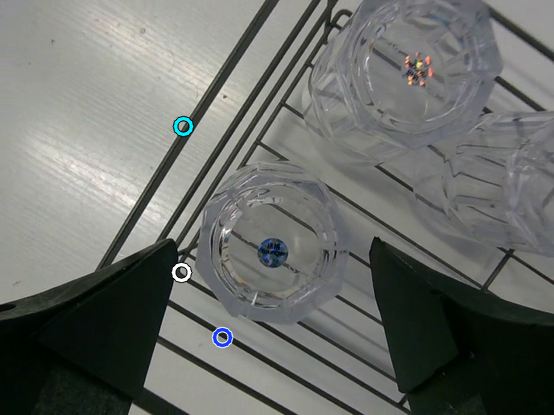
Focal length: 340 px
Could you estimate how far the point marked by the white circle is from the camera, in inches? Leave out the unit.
10
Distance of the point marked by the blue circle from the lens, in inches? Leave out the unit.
10
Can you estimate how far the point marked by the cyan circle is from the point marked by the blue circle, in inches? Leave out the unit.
6
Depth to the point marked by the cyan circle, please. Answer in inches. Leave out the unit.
10
